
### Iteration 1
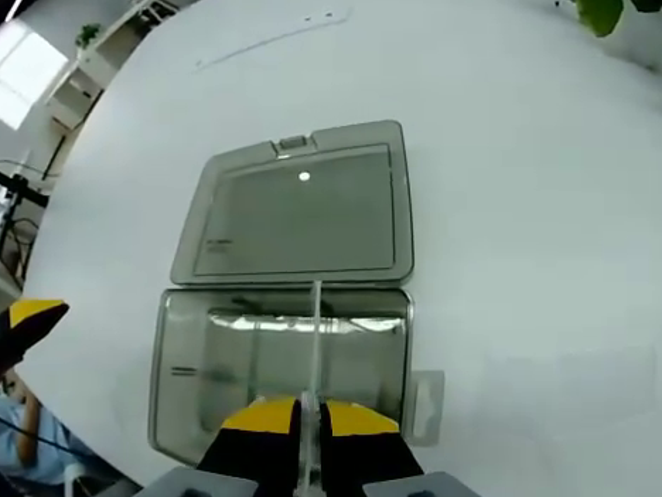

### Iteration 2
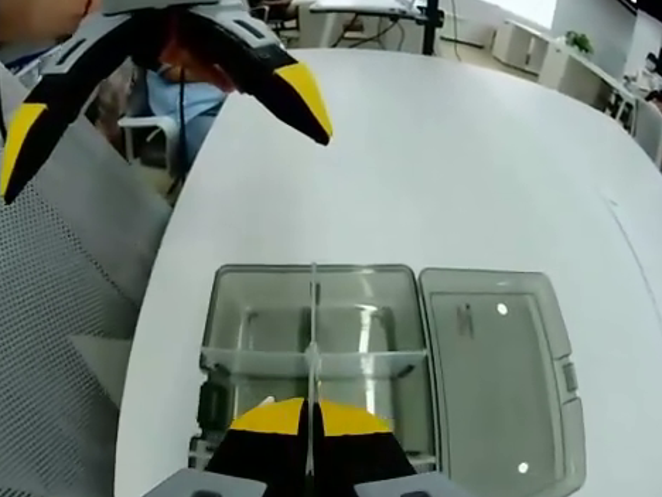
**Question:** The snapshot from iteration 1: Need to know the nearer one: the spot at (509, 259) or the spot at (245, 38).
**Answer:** the spot at (509, 259)

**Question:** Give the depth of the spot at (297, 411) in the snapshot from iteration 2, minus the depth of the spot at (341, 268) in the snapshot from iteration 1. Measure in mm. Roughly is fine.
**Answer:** -78 millimeters

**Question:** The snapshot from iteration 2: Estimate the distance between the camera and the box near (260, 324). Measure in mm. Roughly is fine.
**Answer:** 191 millimeters

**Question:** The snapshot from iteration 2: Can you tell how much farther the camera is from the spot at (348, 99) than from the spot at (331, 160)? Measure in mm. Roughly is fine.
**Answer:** 95 millimeters

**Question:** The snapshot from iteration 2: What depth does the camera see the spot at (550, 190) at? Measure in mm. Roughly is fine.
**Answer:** 299 millimeters

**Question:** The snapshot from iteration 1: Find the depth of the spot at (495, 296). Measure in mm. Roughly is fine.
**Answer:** 161 millimeters

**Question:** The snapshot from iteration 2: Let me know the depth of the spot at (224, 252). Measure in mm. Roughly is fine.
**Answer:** 228 millimeters

